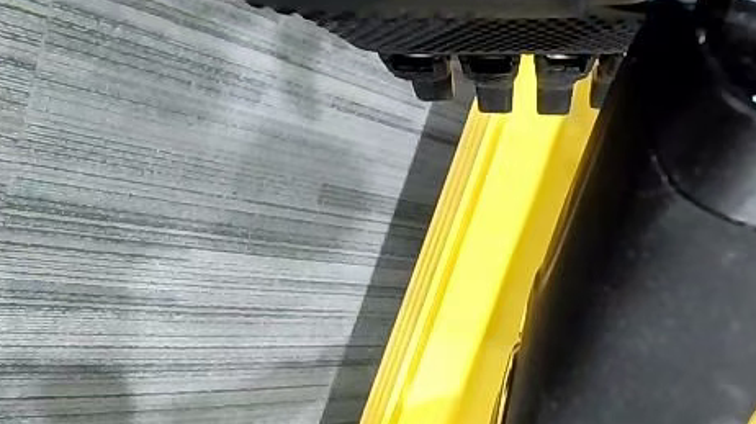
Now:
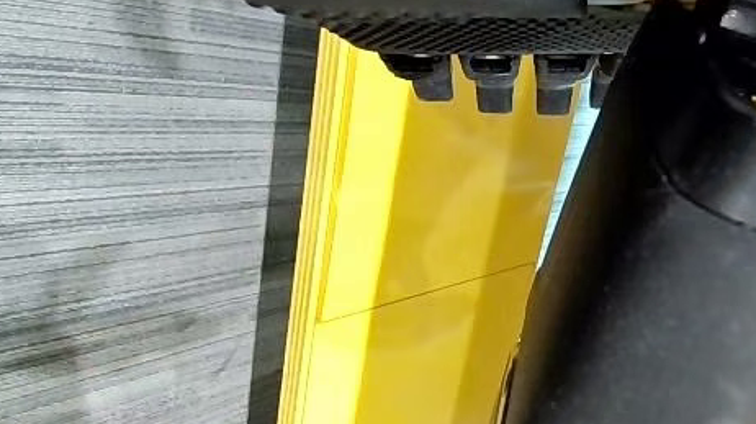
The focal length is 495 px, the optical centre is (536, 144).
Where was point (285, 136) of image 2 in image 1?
[373, 304]
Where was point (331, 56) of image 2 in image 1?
[433, 258]
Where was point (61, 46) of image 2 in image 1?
[205, 212]
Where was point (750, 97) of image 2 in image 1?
on the gripper
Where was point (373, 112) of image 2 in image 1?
[461, 315]
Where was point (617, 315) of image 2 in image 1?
on the gripper
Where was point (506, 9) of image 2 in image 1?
on the gripper
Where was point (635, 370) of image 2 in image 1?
on the gripper
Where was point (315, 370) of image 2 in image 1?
out of view
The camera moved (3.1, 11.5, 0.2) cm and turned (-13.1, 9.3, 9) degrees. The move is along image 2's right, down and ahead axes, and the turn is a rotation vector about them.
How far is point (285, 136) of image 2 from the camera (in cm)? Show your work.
In image 1: (373, 304)
Lens distortion: small
Corrected for the turn = (373, 304) rotated by (13.1, -9.3, -9) degrees = (309, 222)
Disparity in y = 222 - 136 = 86 px
Pixels from centre = 222 - 144 = 78 px
Depth = (focal length × move down - pixels from centre × move ahead) / disparity = (495 × 11.5 - 78 × 0.2) / 86 = (5692.5 - 15.6) / 86 = 5676.9 / 86 = 66.0 cm
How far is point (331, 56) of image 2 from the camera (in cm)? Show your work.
In image 1: (433, 258)
Lens distortion: small
Corrected for the turn = (433, 258) rotated by (13.1, -9.3, -9) degrees = (361, 167)
Disparity in y = 167 - 56 = 111 px
Pixels from centre = 167 - 144 = 23 px
Depth = (focal length × move down - pixels from centre × move ahead) / disparity = (495 × 11.5 - 23 × 0.2) / 111 = (5692.5 - 4.6) / 111 = 5687.9 / 111 = 51.2 cm
